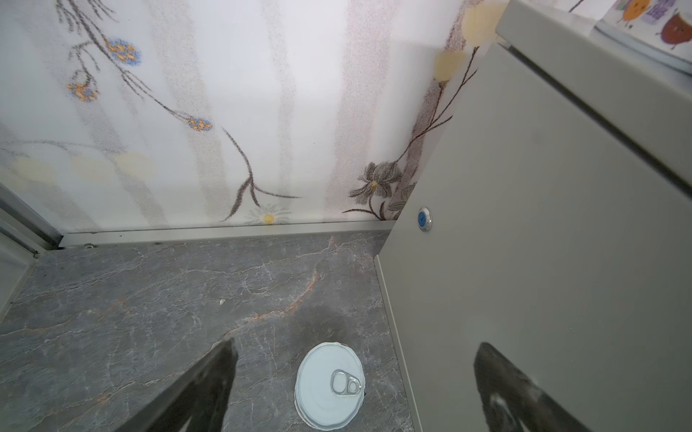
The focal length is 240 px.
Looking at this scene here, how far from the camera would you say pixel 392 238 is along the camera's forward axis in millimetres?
358

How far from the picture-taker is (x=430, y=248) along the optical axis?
0.264 meters

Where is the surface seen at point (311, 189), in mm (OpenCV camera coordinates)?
(-73, -38, 418)

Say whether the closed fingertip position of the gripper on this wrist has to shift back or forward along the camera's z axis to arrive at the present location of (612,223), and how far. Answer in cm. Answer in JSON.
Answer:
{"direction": "forward", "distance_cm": 2.1}

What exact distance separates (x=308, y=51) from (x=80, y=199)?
36.5 centimetres

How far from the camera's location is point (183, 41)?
0.233 metres

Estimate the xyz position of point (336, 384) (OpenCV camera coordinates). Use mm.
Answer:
(-19, 172, 259)

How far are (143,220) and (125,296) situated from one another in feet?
0.385

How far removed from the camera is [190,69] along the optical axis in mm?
250

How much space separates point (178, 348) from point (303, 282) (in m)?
0.169

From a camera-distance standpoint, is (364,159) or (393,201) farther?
(393,201)

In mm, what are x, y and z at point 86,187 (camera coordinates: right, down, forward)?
(-356, -32, 320)

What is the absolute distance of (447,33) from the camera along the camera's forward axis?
0.281 m

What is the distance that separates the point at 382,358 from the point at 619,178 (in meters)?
0.318

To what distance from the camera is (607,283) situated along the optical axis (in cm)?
11.8

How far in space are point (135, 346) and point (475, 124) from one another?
432 millimetres

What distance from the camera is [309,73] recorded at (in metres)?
0.281

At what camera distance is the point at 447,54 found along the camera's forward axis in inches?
11.82

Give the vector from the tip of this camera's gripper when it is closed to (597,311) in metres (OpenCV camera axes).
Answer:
(0.124, -0.004, 0.028)

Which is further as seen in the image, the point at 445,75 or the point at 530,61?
the point at 445,75

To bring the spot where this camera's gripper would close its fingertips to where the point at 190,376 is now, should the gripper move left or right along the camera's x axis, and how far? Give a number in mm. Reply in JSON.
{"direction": "left", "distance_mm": 48}

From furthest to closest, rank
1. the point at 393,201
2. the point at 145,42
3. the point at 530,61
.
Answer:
the point at 393,201 → the point at 145,42 → the point at 530,61

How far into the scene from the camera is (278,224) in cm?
44.9

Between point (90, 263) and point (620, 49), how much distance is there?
56.1 cm

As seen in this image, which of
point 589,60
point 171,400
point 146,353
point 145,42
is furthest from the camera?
point 146,353

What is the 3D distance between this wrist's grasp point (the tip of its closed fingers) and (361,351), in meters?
0.278

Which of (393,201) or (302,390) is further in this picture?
(393,201)
